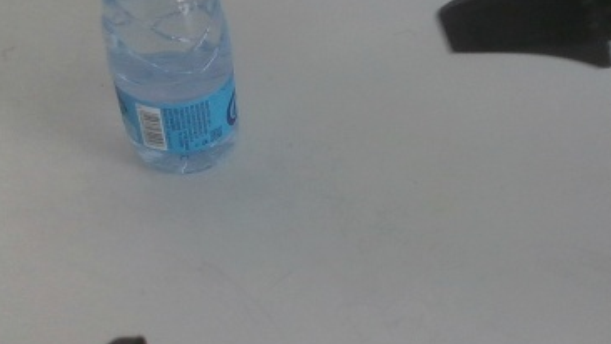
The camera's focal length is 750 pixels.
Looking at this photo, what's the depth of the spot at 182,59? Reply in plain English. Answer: It's 40.2 cm away.
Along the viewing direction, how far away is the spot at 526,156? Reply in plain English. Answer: Its depth is about 46.9 cm.
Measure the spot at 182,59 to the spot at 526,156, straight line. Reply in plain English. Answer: approx 21.9 cm
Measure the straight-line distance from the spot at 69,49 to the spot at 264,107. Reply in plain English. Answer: roughly 14.7 cm
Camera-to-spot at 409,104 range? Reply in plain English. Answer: Somewhere near 50.4 cm.
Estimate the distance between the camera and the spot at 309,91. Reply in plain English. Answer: Close to 51.3 cm.
